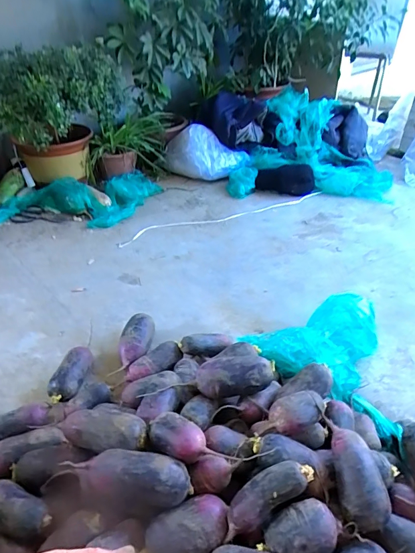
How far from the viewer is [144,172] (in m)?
1.897

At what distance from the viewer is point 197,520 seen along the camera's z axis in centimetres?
52.4

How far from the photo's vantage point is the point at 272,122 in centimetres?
182.9

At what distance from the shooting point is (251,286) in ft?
3.806

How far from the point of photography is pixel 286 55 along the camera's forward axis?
6.298 feet

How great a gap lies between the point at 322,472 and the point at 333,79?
2116mm

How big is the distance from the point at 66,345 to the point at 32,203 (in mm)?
898

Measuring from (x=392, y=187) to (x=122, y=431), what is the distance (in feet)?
5.068

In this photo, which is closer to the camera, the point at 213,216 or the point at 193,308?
the point at 193,308

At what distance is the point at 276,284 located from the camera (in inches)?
45.74

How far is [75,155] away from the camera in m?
1.609

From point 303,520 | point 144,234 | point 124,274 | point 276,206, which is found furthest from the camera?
point 276,206

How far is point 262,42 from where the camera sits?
1875 mm

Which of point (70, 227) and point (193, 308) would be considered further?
point (70, 227)

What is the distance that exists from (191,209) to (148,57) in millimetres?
673

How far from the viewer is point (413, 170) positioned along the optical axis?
1731 millimetres

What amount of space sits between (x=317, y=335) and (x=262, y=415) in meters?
0.267

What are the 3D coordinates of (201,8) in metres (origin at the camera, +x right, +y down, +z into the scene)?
(-0.024, -1.145, 1.609)

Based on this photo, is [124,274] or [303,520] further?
[124,274]

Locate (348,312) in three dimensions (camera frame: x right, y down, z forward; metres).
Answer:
(0.349, 0.089, 0.932)

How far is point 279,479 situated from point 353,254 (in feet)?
3.013

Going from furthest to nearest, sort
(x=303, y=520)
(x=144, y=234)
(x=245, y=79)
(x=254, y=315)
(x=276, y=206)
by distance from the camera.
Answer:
(x=245, y=79) > (x=276, y=206) > (x=144, y=234) > (x=254, y=315) > (x=303, y=520)

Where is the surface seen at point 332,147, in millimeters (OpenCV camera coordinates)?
(563, -581, 1698)
